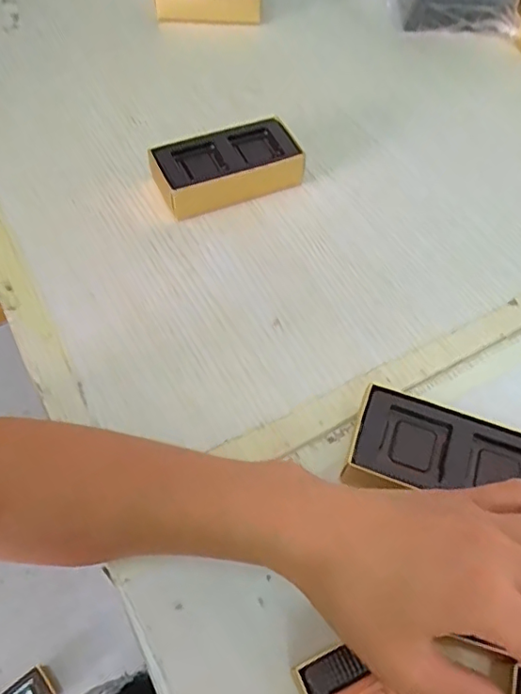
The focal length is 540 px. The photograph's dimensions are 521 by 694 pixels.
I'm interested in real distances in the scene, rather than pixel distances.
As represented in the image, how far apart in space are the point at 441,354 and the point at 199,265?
0.609ft

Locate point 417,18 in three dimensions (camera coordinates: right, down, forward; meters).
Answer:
(0.166, -0.349, 0.577)

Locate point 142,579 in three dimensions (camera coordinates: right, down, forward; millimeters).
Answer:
(-63, 125, 291)

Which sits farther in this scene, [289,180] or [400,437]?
[289,180]

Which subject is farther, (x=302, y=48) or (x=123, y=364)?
(x=302, y=48)

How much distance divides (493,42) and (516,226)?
291 millimetres

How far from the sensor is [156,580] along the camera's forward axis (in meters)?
0.291

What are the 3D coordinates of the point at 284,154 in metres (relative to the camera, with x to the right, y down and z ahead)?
(0.019, -0.156, 0.441)

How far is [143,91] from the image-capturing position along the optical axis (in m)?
0.504

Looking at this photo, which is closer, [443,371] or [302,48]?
[443,371]

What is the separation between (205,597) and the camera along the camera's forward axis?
0.948 feet

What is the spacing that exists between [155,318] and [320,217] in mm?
160

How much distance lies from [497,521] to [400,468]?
6.8 centimetres

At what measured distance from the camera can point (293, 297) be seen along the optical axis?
393 millimetres

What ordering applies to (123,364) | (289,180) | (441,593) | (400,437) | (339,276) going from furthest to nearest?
1. (289,180)
2. (339,276)
3. (123,364)
4. (400,437)
5. (441,593)

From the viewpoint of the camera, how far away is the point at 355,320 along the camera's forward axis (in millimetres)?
385

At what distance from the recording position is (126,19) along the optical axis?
694 millimetres

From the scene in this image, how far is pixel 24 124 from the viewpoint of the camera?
62.6 centimetres

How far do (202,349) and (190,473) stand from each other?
118mm

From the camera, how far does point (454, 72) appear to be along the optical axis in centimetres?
56.8

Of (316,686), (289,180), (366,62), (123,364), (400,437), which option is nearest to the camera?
(316,686)

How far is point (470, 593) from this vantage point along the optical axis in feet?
0.694

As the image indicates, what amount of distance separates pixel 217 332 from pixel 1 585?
0.871m
